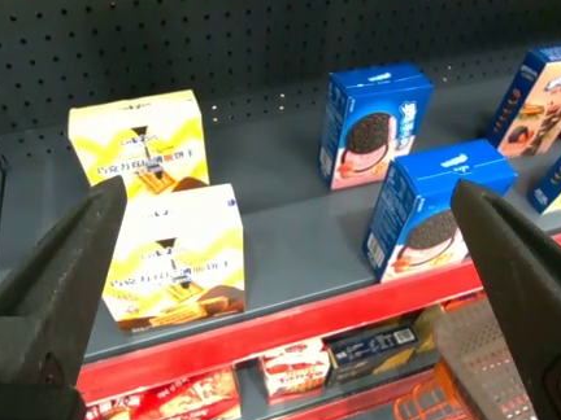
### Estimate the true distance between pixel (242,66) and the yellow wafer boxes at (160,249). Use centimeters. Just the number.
36.2

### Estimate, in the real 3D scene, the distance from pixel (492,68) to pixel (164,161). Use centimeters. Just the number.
62.4

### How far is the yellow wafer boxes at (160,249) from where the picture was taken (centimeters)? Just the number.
31.4

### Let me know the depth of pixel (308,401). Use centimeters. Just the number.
87.1

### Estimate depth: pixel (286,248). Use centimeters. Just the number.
49.6

